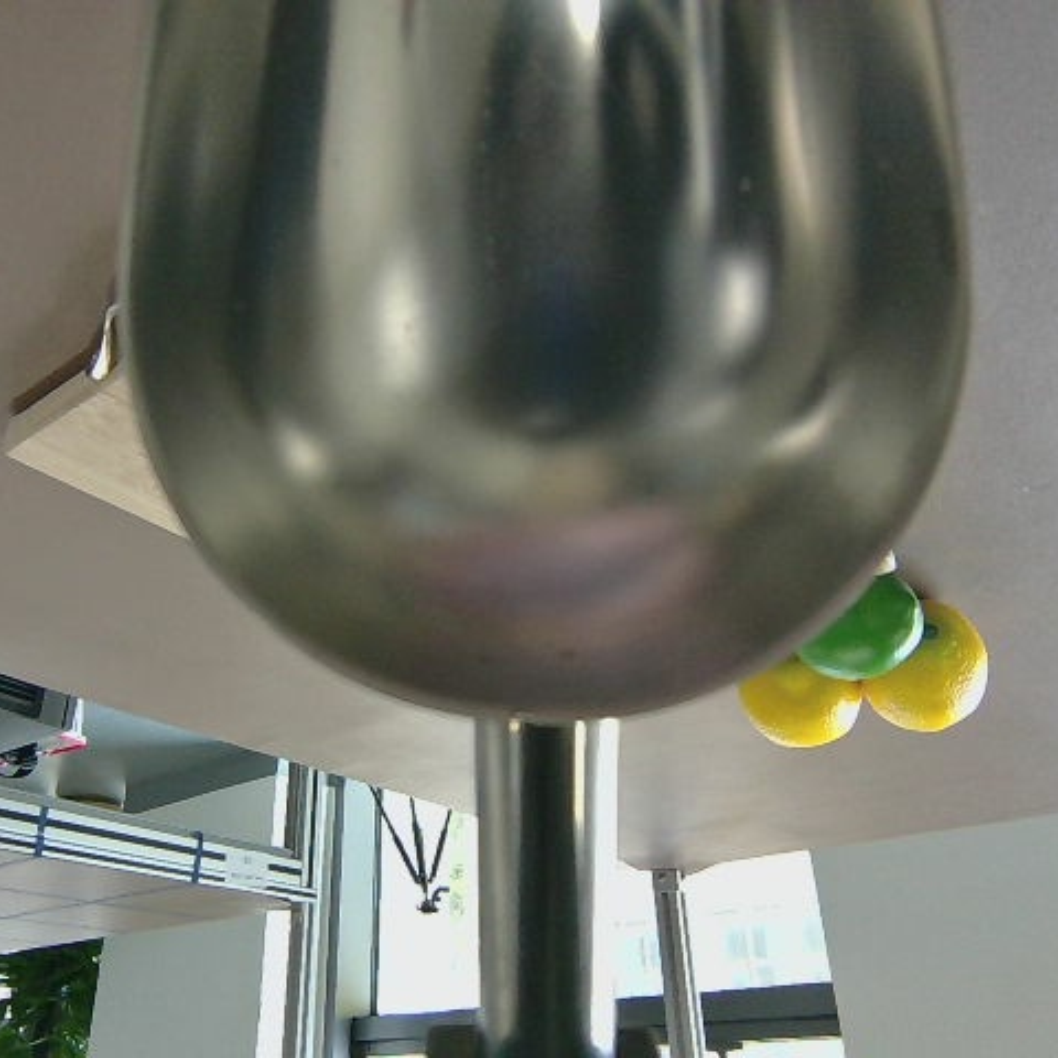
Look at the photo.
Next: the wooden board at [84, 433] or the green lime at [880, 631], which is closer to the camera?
The wooden board
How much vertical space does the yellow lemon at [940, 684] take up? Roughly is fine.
0.06 meters
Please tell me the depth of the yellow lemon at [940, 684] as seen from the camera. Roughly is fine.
0.52 meters
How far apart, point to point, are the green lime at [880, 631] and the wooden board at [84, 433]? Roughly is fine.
0.38 meters
